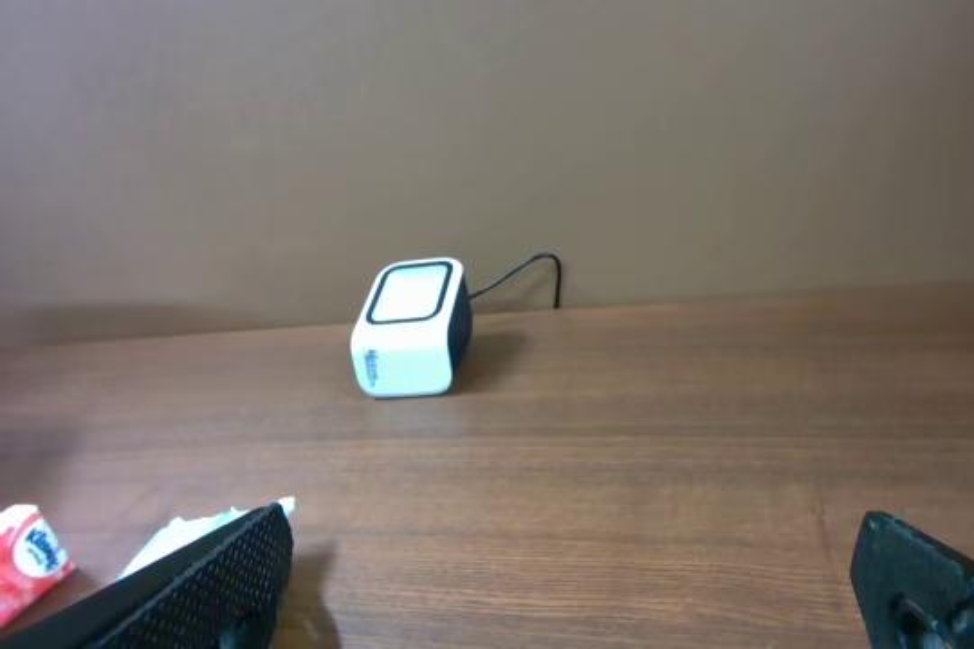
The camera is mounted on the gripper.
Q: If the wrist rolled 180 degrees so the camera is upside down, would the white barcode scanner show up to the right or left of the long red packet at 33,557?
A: left
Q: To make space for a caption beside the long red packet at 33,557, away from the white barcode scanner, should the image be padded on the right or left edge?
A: left
